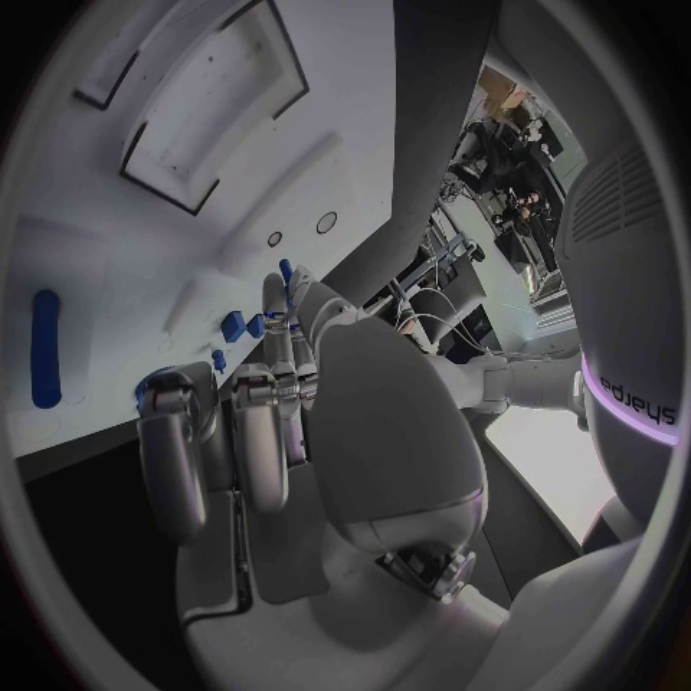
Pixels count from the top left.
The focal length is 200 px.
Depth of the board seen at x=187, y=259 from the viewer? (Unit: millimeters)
97 mm.
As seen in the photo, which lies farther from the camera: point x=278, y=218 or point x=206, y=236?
Point x=278, y=218.
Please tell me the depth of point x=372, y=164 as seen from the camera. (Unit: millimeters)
141 mm.
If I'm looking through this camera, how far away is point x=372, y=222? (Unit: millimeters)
230 mm.
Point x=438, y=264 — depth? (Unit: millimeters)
1405 mm.
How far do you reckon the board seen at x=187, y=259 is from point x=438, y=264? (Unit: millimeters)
1655 mm.
